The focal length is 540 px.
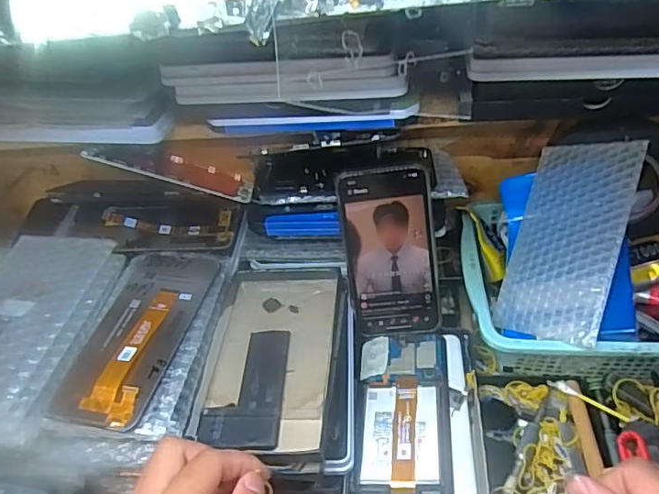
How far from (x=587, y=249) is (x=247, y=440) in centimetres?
29.1

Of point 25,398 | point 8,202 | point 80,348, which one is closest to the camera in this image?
point 25,398

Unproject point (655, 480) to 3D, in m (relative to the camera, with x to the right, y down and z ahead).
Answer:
(0.176, 0.126, 0.293)

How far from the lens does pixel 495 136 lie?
20.11 inches

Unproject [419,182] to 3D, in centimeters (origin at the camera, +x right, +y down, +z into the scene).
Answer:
(7.2, -5.2, 43.8)

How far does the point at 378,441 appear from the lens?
410 mm

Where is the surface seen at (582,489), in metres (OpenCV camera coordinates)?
(0.146, 0.140, 0.315)

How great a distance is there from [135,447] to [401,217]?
0.865 feet

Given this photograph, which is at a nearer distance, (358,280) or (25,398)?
(25,398)

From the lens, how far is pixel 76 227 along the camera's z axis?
0.50 meters

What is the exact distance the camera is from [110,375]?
0.38 meters

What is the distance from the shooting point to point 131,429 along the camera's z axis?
35.1cm

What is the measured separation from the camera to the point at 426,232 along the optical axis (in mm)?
450

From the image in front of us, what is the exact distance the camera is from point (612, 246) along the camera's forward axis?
0.41 metres

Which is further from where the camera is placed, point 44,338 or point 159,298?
point 159,298

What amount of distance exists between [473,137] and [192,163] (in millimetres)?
278

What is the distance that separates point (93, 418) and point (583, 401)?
0.37 metres

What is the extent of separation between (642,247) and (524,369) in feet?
0.48

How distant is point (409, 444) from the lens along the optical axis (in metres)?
0.40

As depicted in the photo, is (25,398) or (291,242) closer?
(25,398)

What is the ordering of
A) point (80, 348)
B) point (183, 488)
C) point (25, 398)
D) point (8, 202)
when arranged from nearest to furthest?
1. point (183, 488)
2. point (25, 398)
3. point (80, 348)
4. point (8, 202)

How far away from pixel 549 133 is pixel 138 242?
0.39 m

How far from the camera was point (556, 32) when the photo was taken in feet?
1.27
